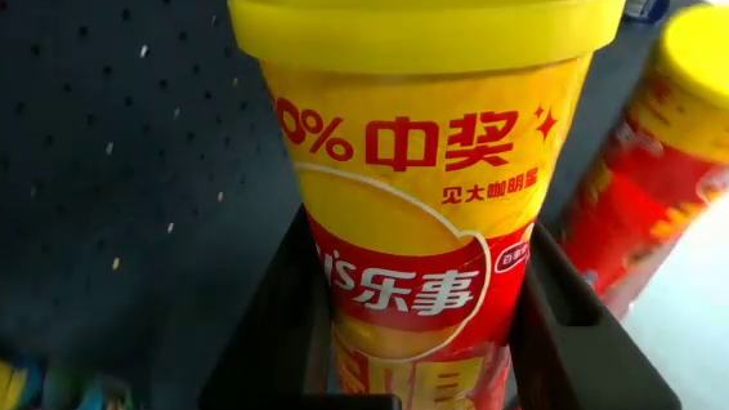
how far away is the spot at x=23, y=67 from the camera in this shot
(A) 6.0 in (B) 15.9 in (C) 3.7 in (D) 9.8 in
(D)
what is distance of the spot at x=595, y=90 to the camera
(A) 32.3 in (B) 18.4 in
(B)
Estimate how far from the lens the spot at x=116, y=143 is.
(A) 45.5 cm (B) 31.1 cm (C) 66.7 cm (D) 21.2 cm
(B)
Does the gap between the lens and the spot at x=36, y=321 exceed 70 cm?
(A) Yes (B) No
(B)
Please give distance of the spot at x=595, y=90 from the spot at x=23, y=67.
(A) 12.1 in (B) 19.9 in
(B)
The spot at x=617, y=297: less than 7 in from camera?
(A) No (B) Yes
(A)
